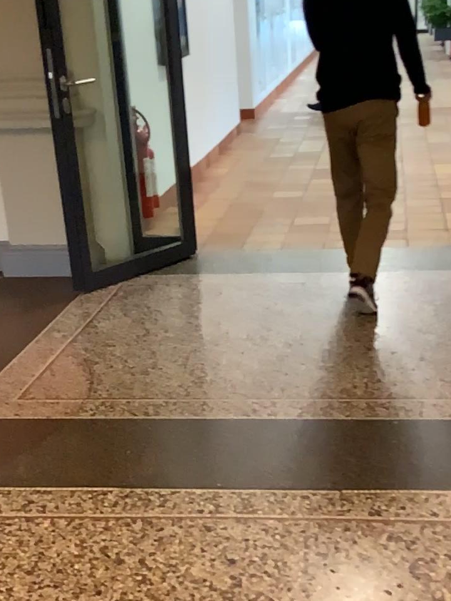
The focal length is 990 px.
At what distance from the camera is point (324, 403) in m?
3.68

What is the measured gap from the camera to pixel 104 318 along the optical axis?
4813 mm

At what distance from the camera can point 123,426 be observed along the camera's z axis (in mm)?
3585

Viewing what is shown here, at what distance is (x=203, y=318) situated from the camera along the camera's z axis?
4.72 meters

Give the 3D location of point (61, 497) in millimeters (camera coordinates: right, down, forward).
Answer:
(-512, 616, 3096)

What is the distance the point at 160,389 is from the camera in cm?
392

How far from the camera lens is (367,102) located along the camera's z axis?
4.63 meters

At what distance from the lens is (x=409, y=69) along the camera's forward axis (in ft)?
15.5

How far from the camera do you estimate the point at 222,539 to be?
110 inches

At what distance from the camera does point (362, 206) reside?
471 centimetres

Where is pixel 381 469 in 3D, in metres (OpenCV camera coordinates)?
(0.50, 0.54, 3.14)
